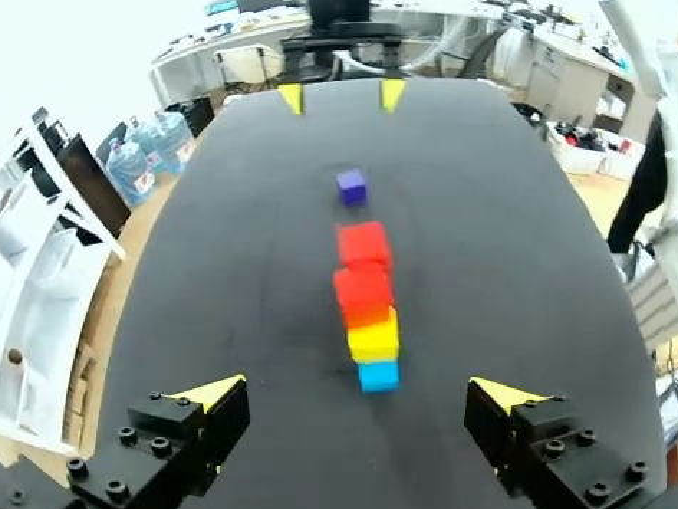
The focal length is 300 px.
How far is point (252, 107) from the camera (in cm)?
60.3
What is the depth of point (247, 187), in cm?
42.9
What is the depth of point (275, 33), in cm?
194.5
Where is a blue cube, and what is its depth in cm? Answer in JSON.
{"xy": [381, 374], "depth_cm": 23.5}
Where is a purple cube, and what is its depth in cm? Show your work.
Pixel: (352, 184)
Opposite edges: (348, 170), (357, 205)
Size in pixels = √((357 − 348)² + (205 − 170)²) = 36 px
Real size ≈ 4.7 cm
Depth = focal length × real size / size in pixels = 300 × 4.7 / 36 = 39.2 cm
